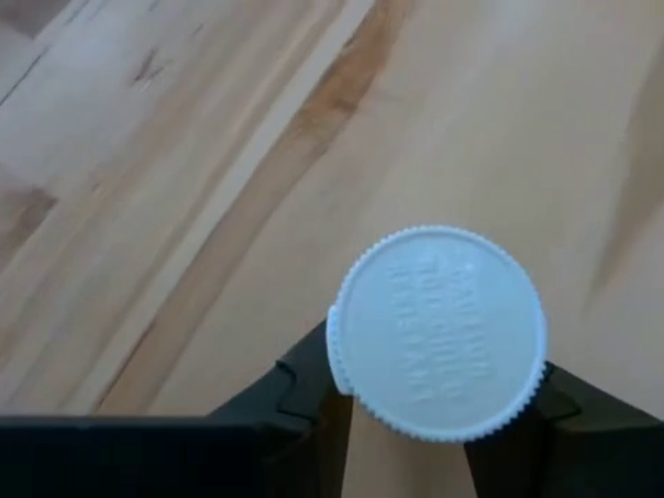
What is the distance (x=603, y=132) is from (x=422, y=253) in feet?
0.39

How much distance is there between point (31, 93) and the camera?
0.486 feet

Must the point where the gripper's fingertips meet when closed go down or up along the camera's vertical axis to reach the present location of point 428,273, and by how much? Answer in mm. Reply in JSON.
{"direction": "up", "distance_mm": 17}

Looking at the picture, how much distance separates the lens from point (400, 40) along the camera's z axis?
0.15m

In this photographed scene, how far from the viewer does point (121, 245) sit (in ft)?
0.44

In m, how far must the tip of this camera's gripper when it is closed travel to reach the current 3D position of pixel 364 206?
0.04

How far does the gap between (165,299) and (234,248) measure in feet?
0.08

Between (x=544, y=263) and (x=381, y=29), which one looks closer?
(x=544, y=263)

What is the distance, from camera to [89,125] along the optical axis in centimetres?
14.5

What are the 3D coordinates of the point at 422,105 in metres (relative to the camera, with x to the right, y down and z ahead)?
(0.030, -0.047, 0.145)

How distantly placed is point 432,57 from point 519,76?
1.20 inches

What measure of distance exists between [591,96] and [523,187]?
4.4 cm

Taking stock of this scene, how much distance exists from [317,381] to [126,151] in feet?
0.35

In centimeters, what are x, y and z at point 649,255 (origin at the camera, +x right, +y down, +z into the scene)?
(9.7, 0.2, 12.9)

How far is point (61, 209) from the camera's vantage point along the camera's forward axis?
13.7 cm

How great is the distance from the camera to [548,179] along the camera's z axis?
13.7 centimetres

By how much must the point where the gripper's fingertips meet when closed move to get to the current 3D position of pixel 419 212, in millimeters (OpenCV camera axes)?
(8, -31, 26)

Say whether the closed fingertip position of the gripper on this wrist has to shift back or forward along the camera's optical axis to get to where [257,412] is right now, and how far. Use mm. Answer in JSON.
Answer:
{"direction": "back", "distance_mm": 49}

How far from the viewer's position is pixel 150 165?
5.53 inches

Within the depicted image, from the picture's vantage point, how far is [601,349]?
4.79 inches

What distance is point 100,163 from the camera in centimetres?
14.1

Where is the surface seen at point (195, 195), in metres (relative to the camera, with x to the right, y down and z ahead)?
(-0.040, -0.016, 0.137)

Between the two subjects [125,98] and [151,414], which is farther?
[125,98]
